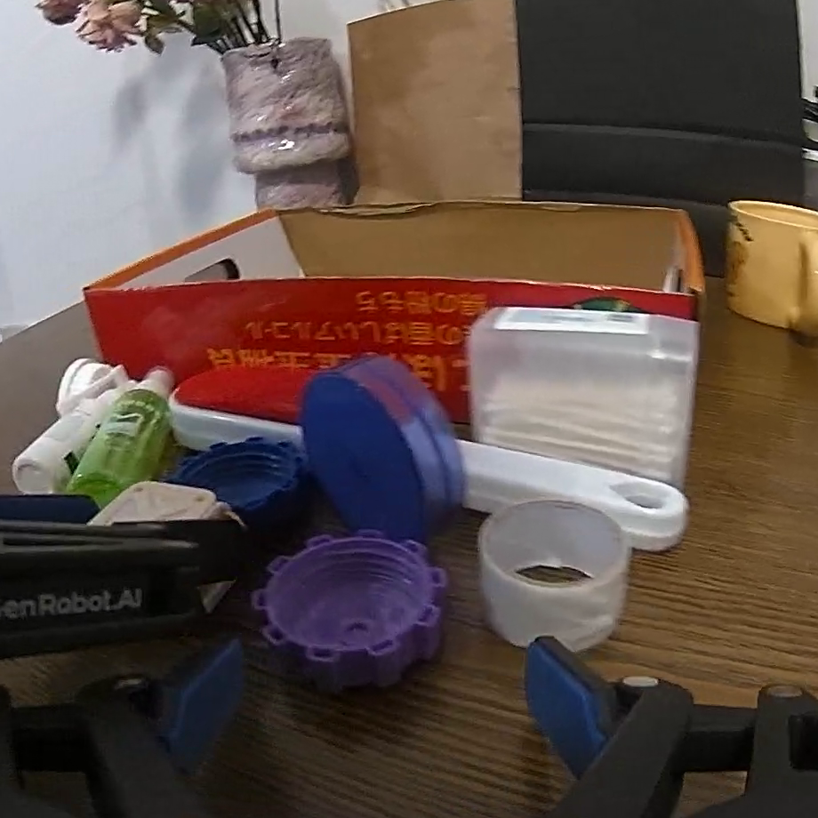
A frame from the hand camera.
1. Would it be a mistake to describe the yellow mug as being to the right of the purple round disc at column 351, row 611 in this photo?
no
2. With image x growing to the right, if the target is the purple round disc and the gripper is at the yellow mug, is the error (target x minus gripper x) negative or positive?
negative
